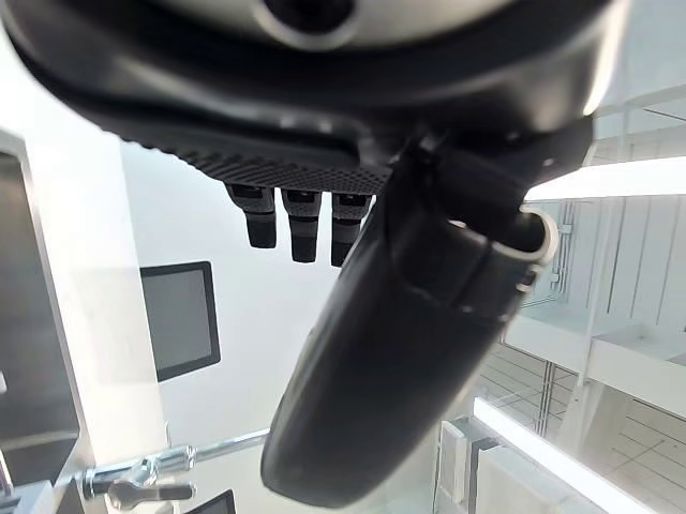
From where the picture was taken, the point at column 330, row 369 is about 6.2 cm away.
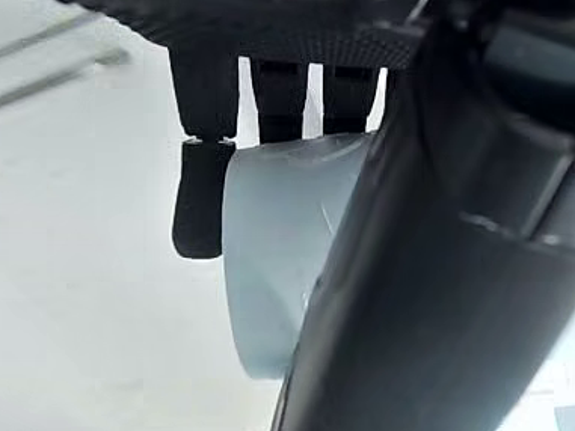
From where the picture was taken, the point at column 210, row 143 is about 13.8 cm away.
